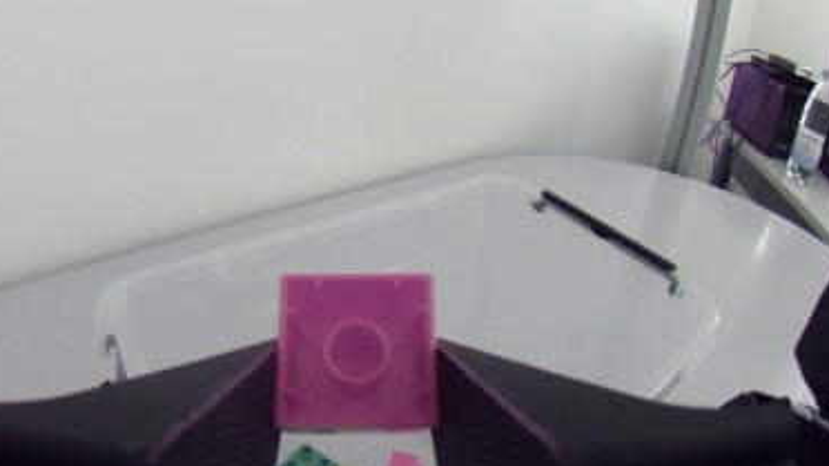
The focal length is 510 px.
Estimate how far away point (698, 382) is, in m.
0.39
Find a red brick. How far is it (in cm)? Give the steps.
Location: (357, 348)
Edges: (355, 275), (355, 429)
Apparent size = 429 - 275 = 154 px
True size ≈ 3.1 cm
Distance = focal length × true size / apparent size = 510 × 3.1 / 154 = 10.3 cm
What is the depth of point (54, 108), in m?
0.44
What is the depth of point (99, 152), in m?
0.49
